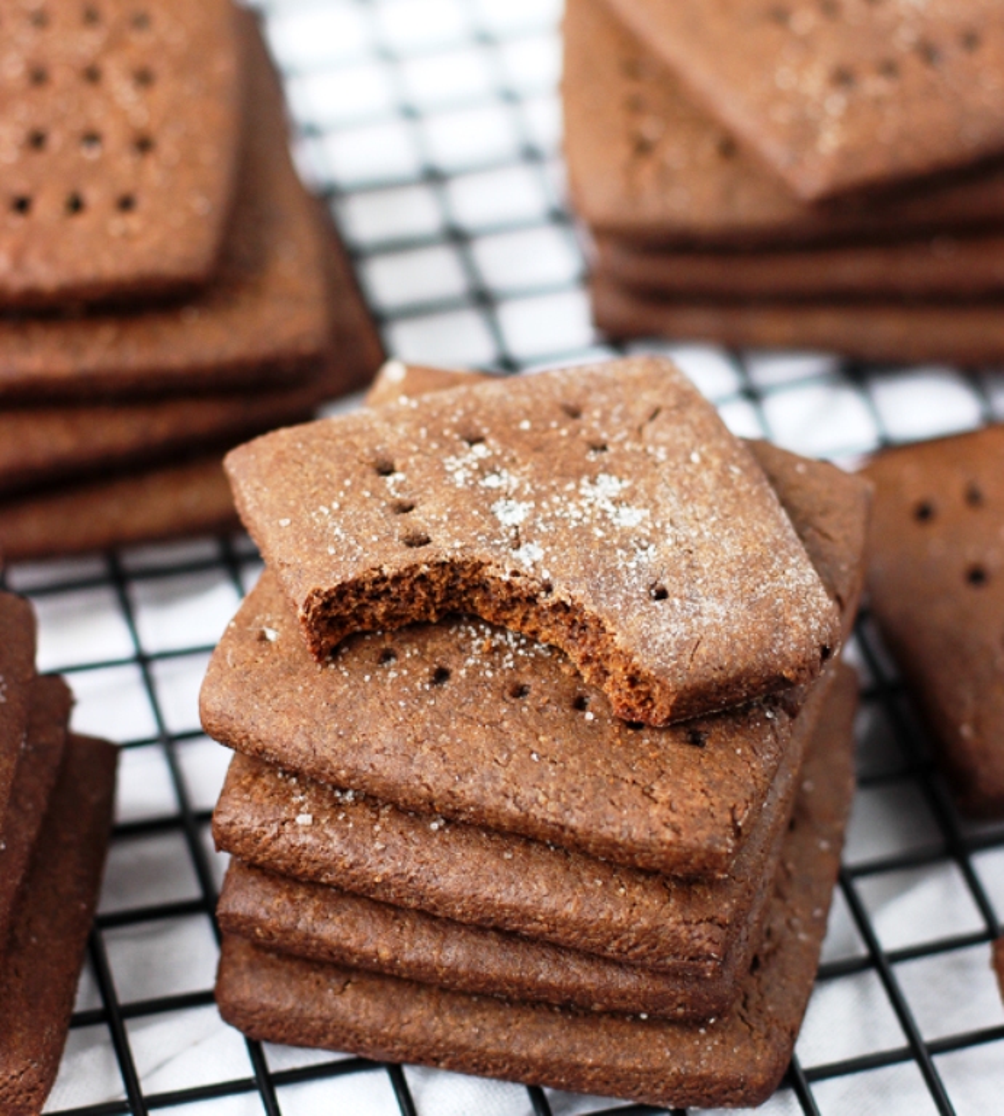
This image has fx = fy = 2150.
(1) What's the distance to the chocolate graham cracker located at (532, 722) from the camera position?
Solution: 9.7 inches
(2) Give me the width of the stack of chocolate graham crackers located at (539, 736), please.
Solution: 2.9 inches
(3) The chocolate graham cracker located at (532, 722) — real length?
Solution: 2.6 inches
